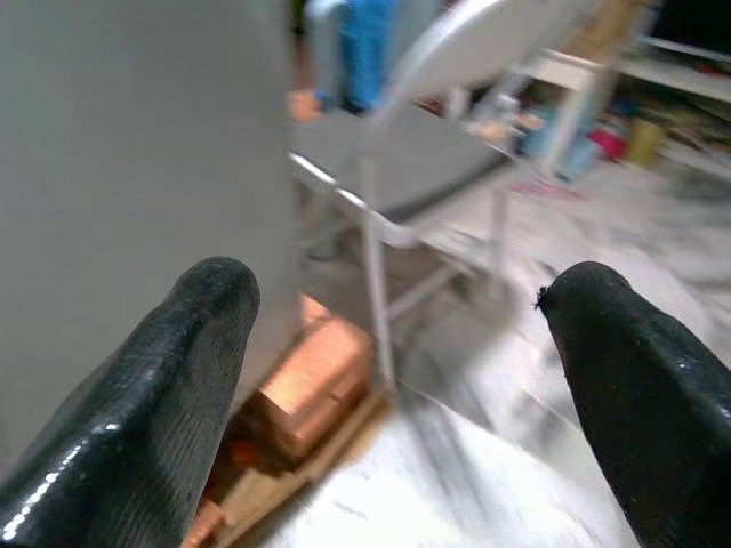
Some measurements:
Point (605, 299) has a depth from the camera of 0.086 m.
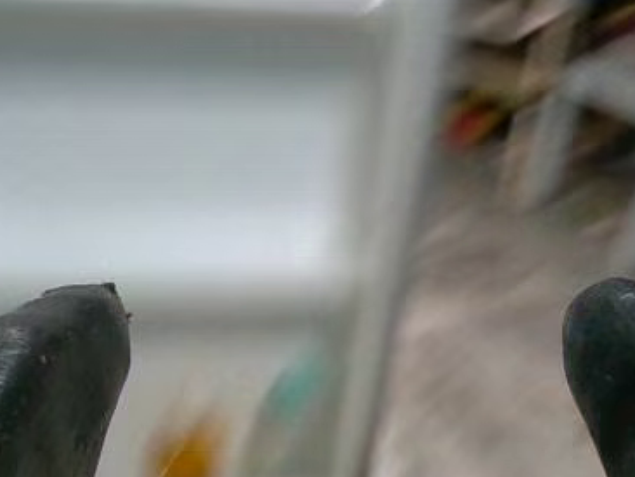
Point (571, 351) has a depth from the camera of 0.105 m.
